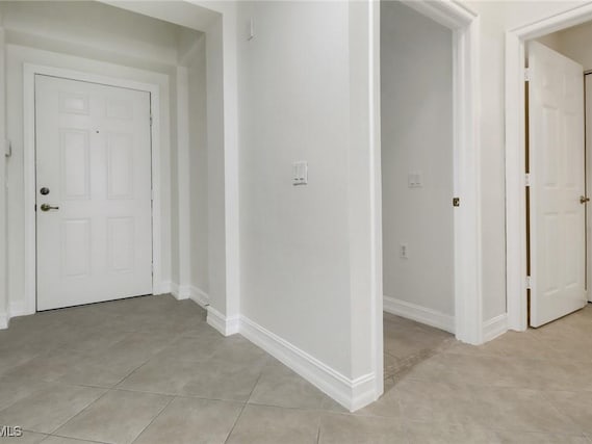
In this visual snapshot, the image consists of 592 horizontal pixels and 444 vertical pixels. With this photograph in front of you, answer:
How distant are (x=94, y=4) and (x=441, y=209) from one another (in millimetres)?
3189

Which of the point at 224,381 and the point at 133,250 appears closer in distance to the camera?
the point at 224,381

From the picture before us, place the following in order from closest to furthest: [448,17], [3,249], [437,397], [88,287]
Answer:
[437,397] < [448,17] < [3,249] < [88,287]

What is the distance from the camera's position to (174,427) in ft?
4.39

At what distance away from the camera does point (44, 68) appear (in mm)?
2773

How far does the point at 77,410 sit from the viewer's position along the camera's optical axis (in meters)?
1.44

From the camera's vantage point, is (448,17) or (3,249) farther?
(3,249)

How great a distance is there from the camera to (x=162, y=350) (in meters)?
2.05

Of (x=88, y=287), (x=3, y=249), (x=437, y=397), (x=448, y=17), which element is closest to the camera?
(x=437, y=397)

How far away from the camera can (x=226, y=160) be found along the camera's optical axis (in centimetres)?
231

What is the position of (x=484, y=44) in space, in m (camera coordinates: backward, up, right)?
(-2.27, 1.14, 1.20)

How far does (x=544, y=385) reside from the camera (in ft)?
5.55

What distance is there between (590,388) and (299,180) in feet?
5.53

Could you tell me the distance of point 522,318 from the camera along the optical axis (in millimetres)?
2415

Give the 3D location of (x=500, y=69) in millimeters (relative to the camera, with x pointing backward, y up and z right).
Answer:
(-2381, 1026, 1371)

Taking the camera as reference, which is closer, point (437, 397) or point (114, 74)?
point (437, 397)

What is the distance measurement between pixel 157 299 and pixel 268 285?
158 cm

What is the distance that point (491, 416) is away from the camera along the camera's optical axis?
4.71 feet

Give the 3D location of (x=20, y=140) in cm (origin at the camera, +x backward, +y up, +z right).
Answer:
(-268, 65, -220)

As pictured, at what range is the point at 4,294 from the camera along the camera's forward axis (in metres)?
2.44

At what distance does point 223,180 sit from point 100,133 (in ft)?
4.97

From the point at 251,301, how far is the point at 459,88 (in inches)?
74.1

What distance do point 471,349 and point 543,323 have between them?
81 cm
